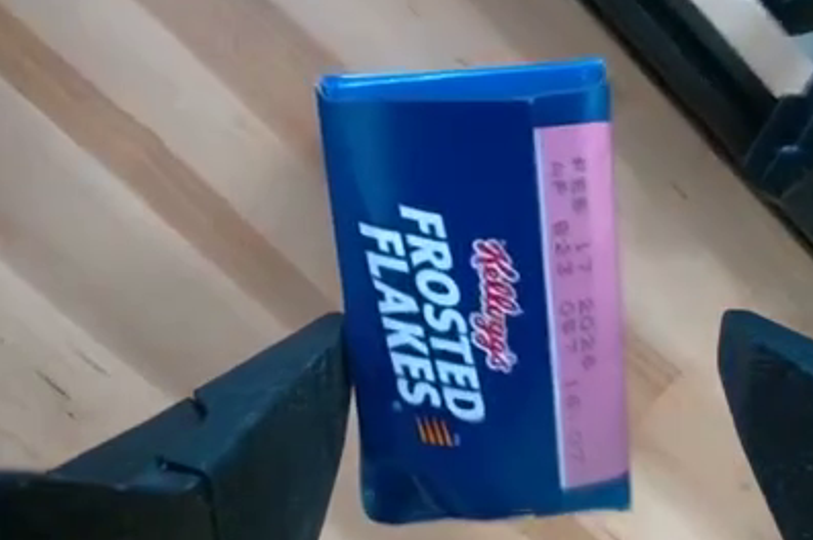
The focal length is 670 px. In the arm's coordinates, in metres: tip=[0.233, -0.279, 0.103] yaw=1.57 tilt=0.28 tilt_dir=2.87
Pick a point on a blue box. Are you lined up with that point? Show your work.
Blue box: at (472, 348)
Where the gripper would land: (547, 340)
Gap right in the picture ~ -0.013 m
Gap up in the picture ~ 0.002 m
Picture right, in the arm's axes = (cos(yaw), sin(yaw)) = (cos(1.57), sin(1.57)) = (0.001, 1.000)
Picture up, in the arm's axes = (-sin(yaw), cos(yaw)) = (-1.000, 0.001)
Move = gap right * picture right + gap up * picture up = -0.013 * (0.001, 1.000) + 0.002 * (-1.000, 0.001) = (-0.002, -0.013) m
Goal = tip + move = (0.233, -0.279) + (-0.002, -0.013) = (0.231, -0.292) m
Length of the move = sqrt((-0.002)**2 + (-0.013)**2) = 0.013 m
Lined up (within 0.02 m)? 0.013 < 0.02, so yes
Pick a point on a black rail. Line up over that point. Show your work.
Black rail: at (693, 105)
Where the gripper would land: (547, 340)
Gap right in the picture ~ 0.062 m
Gap up in the picture ~ 0.048 m
Picture right, in the arm's axes = (cos(yaw), sin(yaw)) = (cos(1.57), sin(1.57)) = (0.001, 1.000)
Picture up, in the arm's axes = (-sin(yaw), cos(yaw)) = (-1.000, 0.001)
Move = gap right * picture right + gap up * picture up = 0.062 * (0.001, 1.000) + 0.048 * (-1.000, 0.001) = (-0.048, 0.062) m
Goal = tip + move = (0.233, -0.279) + (-0.048, 0.062) = (0.185, -0.217) m
Length of the move = sqrt((-0.048)**2 + 0.062**2) = 0.078 m
Already lined up (within 0.02 m)? 0.078 >= 0.02, so no
